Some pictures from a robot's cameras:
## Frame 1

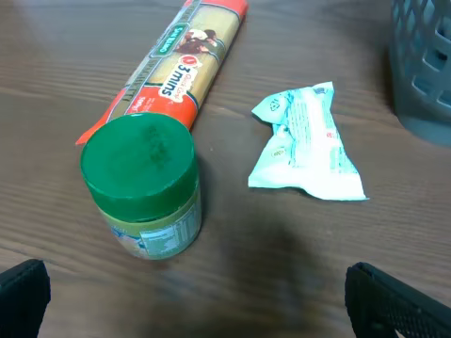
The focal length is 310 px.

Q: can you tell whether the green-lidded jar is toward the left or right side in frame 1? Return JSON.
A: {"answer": "left"}
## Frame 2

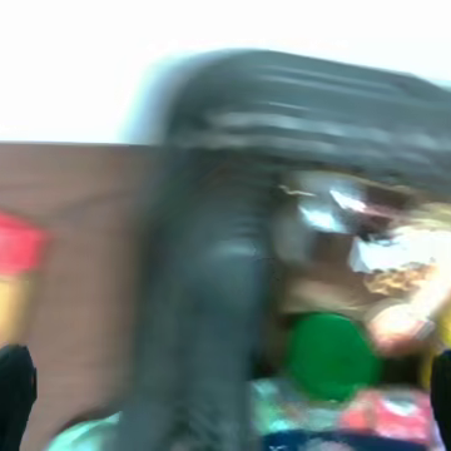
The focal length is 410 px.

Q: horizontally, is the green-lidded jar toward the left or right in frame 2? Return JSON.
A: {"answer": "right"}
